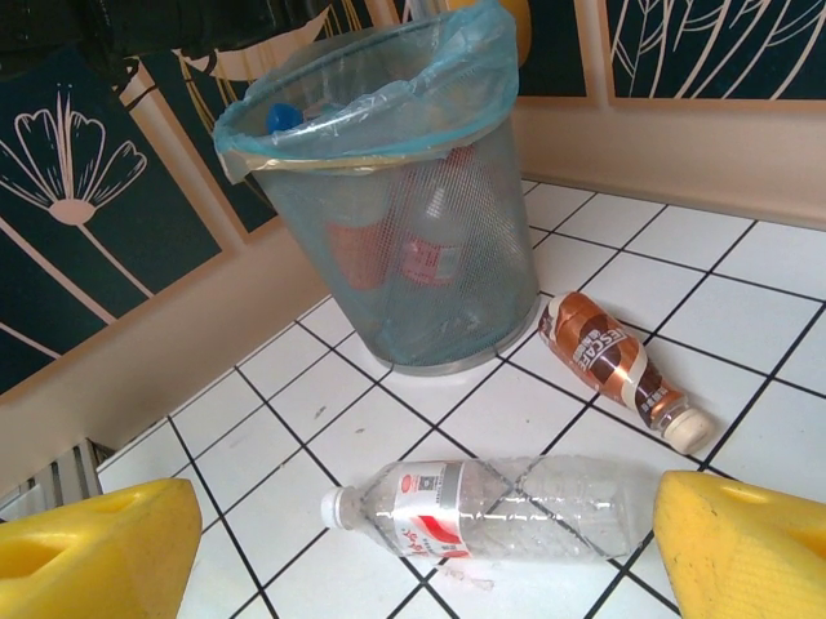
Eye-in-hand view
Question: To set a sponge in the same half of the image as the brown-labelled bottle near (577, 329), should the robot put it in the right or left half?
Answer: Right

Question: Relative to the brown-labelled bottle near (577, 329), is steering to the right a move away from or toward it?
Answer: Toward

